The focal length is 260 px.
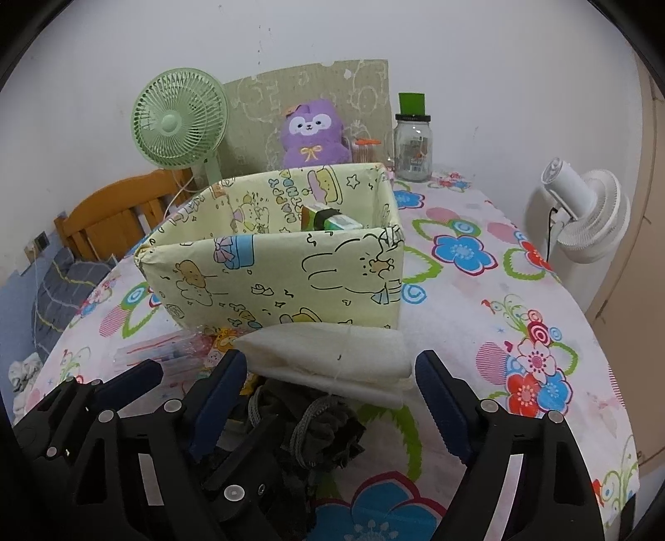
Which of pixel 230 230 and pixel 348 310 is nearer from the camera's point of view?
pixel 348 310

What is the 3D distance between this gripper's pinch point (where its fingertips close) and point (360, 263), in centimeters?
5.2

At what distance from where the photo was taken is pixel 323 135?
45.4 centimetres

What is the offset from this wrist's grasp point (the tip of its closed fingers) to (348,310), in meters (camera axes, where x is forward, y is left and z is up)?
(0.037, -0.011, 0.020)

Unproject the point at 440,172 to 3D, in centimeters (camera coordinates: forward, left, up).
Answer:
(51.9, -25.7, 26.3)

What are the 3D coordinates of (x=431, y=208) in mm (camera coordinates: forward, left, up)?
(366, -157, 120)

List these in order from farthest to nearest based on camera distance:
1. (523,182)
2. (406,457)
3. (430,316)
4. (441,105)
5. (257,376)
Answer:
(523,182)
(441,105)
(430,316)
(257,376)
(406,457)

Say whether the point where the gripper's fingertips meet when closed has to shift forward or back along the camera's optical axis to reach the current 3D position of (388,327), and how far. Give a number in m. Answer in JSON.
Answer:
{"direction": "forward", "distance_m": 0.042}

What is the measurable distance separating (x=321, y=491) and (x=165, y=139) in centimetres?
54.8

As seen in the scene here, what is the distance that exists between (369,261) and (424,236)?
0.19 metres

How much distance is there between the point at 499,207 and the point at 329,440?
76.6cm

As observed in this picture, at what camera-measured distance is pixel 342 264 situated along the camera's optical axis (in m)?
0.14

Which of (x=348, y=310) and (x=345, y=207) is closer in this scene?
(x=348, y=310)

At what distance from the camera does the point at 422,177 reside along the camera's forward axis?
1.490 feet

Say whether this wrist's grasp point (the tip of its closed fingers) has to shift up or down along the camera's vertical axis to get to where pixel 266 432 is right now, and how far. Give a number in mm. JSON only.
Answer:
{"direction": "down", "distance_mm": 22}

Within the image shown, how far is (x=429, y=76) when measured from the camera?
41.8 cm

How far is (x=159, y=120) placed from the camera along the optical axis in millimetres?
317

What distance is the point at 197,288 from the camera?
16.5 centimetres

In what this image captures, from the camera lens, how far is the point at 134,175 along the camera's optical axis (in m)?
0.59

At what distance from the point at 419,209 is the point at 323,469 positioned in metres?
0.36

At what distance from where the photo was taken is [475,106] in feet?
1.45

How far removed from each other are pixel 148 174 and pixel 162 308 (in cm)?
62.4

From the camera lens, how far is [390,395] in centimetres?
10.7

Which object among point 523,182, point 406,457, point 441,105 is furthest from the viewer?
point 523,182

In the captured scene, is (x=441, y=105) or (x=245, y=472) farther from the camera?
(x=441, y=105)

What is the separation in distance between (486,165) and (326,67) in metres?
0.47

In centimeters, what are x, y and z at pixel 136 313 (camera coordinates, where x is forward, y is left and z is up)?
(25.2, 24.3, -3.5)
